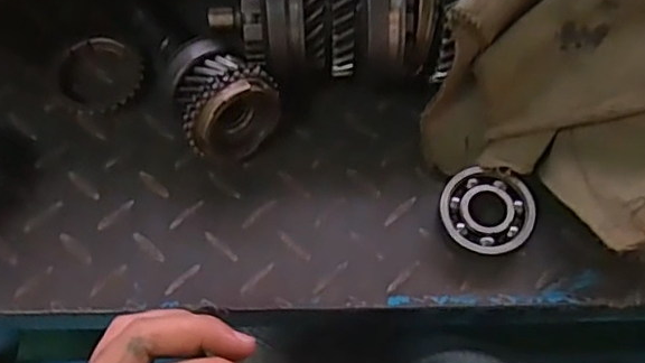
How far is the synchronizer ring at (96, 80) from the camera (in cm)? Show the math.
Endpoints: (58, 75), (144, 75)
Physical size ≈ 5.3 cm
Size in pixels = 144 - 58 = 86 px
Focal length ≈ 670 px
Distance from the camera = focal length * physical size / size in pixels = 670 * 5.3 / 86 = 41.3 cm
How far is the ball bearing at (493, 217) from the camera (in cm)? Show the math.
Endpoints: (438, 211), (537, 211)
Physical size ≈ 5.5 cm
Size in pixels = 537 - 438 = 99 px
Distance from the camera = focal length * physical size / size in pixels = 670 * 5.5 / 99 = 37.2 cm
